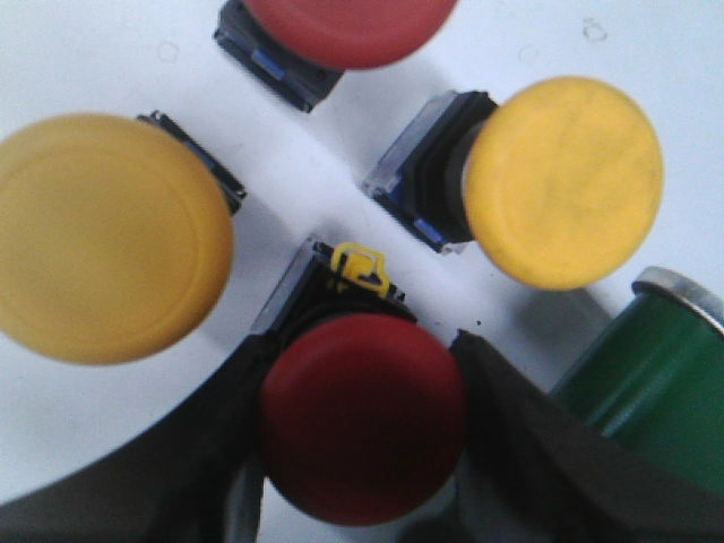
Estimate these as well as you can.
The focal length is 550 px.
Along the camera's viewing axis, the spot at (54, 269) is 8 centimetres out.
The z-distance from the camera to the spot at (15, 78) is 14 centimetres.
In this image, the depth of the spot at (232, 429) is roughly 9 centimetres.
Looking through the camera, the spot at (230, 55) is about 15 centimetres away.
